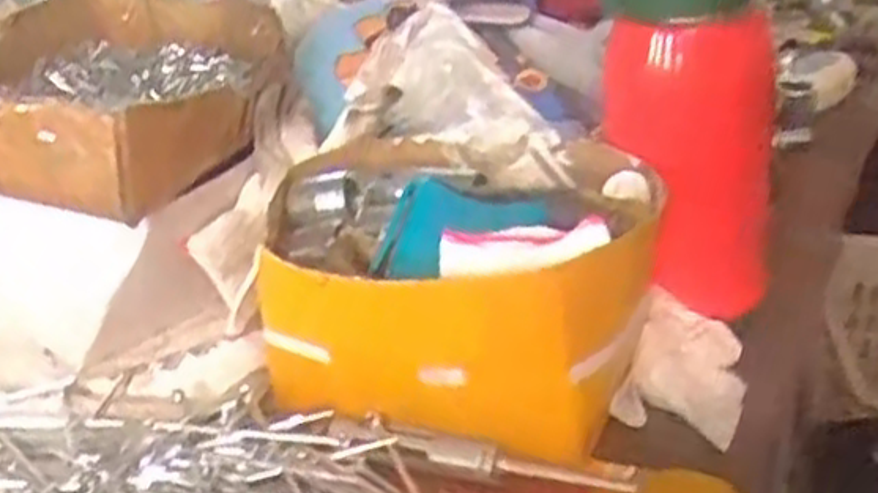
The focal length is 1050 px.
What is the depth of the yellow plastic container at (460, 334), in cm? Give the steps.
Edges: (256, 291), (648, 291)
Real size: about 18.5 cm
Size in pixels = 648 - 256 = 392 px
Depth = focal length * real size / size in pixels = 1050 * 18.5 / 392 = 49.6 cm
